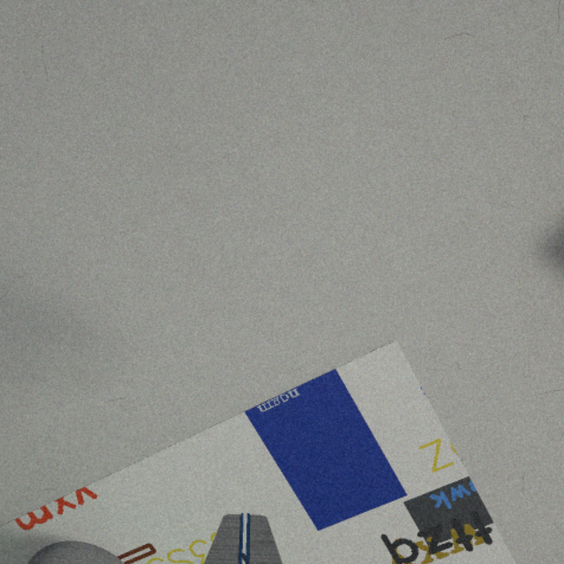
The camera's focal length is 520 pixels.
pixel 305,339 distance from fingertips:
0.08 m.
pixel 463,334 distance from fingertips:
0.11 m.
